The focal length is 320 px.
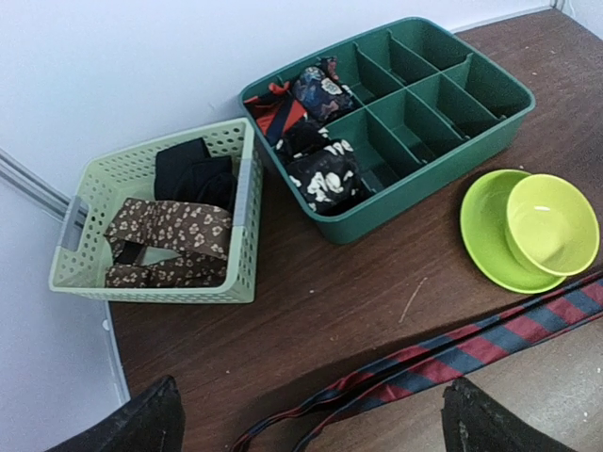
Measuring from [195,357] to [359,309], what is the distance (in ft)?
0.643

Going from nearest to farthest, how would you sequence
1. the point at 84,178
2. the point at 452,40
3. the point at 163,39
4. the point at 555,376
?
1. the point at 555,376
2. the point at 163,39
3. the point at 452,40
4. the point at 84,178

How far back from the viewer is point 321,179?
0.989 feet

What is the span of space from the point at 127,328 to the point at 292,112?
35.0 cm

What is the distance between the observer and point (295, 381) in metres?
0.302

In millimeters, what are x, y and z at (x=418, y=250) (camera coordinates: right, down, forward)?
(118, 17, 331)

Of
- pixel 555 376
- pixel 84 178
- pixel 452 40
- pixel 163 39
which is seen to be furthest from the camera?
pixel 84 178

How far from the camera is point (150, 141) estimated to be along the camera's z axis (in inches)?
14.98

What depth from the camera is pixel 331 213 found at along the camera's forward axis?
12.34 inches

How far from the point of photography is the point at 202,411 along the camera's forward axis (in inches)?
12.03

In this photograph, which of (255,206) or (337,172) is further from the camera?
(255,206)

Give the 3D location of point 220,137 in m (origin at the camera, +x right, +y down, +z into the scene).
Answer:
(-0.112, -0.123, 0.374)

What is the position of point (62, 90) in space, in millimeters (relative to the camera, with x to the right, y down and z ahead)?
(-329, -192, 303)

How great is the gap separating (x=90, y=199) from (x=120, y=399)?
0.978 feet

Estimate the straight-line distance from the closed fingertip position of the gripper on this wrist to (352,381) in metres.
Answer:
0.214

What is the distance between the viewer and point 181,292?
0.922 ft

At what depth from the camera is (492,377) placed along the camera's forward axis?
0.854 ft

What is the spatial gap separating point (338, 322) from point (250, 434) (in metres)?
0.153

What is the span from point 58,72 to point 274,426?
497mm

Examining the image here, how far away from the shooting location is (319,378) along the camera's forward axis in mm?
299

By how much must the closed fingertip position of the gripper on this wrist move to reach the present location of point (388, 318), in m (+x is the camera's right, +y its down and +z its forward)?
(0.079, 0.032, 0.217)

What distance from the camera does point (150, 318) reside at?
36.6 centimetres

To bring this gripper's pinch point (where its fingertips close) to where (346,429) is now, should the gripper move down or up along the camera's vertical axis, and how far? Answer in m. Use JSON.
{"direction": "down", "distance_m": 0.139}

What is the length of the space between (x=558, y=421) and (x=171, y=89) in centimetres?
63.3

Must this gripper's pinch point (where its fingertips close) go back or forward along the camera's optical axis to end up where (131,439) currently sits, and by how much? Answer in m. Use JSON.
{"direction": "back", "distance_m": 0.031}

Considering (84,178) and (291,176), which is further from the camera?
(84,178)

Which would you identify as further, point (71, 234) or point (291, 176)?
point (71, 234)
